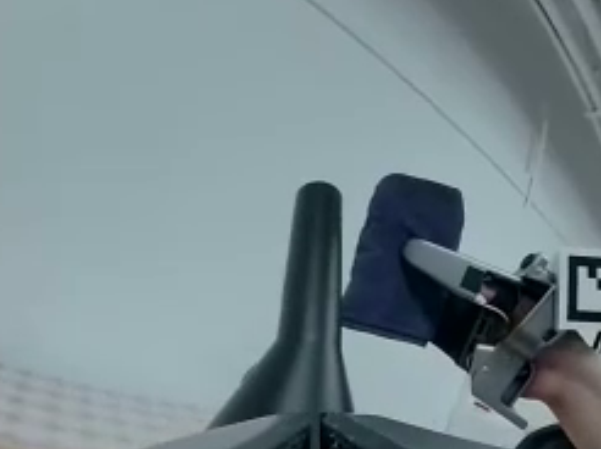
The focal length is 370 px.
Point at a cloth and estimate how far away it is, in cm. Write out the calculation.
Pixel: (389, 298)
Endpoints: (386, 335), (426, 181)
Size in the image = √((426 - 386)² + (335 - 181)²) = 159 px
Physical size ≈ 14.4 cm
Distance from the camera = focal length × physical size / size in the image = 370 × 14.4 / 159 = 33.5 cm
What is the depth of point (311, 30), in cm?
123.4
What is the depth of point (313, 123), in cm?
126.1
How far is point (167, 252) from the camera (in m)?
1.015
